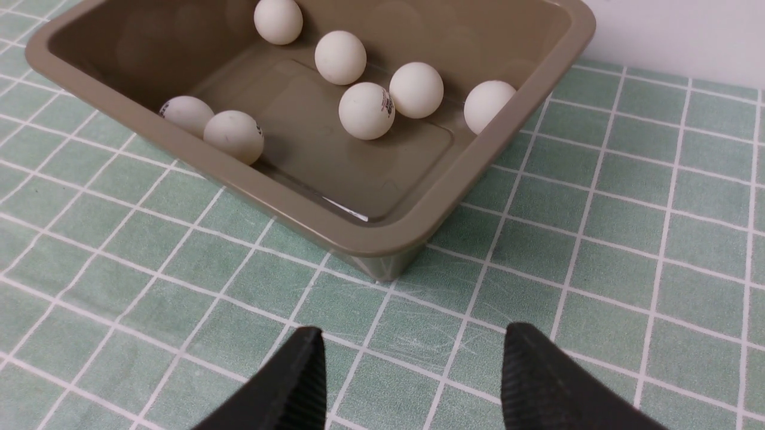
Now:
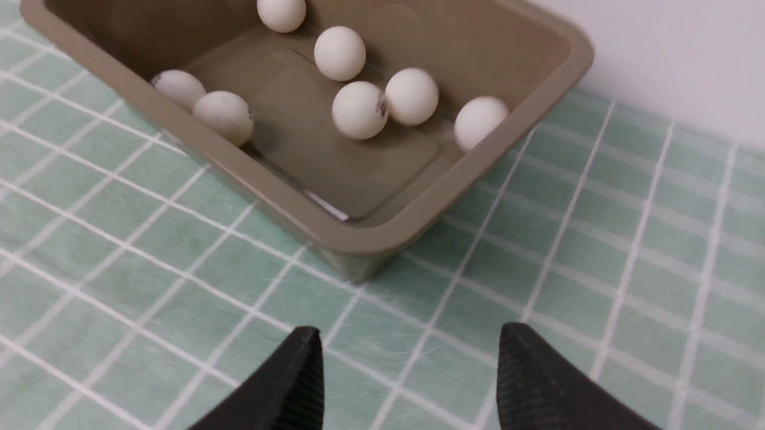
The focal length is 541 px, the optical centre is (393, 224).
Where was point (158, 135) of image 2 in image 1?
[174, 162]
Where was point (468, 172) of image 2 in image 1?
[484, 156]
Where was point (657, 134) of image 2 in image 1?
[676, 93]
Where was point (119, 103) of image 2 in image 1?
[133, 135]
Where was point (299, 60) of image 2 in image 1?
[302, 69]
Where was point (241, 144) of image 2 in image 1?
[253, 161]
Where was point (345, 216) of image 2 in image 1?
[365, 217]
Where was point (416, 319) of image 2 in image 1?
[451, 310]
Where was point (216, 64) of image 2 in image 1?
[221, 85]
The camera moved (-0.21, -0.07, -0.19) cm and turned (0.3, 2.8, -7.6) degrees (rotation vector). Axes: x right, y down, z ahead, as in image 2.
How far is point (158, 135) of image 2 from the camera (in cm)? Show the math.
Same point in image 1: (174, 162)
Lens distortion: small
Corrected for the turn = (174, 162) rotated by (-0.3, -2.8, 7.6) degrees = (153, 133)
Disparity in x = 153 - 158 = -5 px, too small to triangulate
Estimated depth ≈ 40.8 cm
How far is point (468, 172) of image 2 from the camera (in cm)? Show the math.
Same point in image 1: (484, 156)
Lens distortion: small
Corrected for the turn = (484, 156) rotated by (-0.3, -2.8, 7.6) degrees = (465, 170)
Disparity in x = 465 - 468 = -3 px, too small to triangulate
Estimated depth ≈ 28.1 cm
